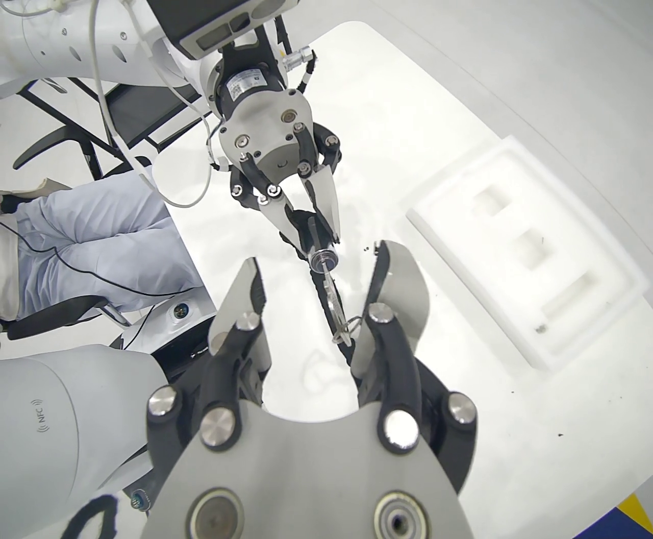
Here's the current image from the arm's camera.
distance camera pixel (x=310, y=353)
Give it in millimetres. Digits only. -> 408
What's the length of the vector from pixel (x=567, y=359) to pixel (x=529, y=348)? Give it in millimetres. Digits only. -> 49
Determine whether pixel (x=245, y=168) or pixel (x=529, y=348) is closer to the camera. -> pixel (x=245, y=168)
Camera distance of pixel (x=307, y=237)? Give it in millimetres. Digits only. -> 174
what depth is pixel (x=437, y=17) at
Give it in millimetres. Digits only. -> 1203
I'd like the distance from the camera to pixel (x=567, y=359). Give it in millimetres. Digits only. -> 304
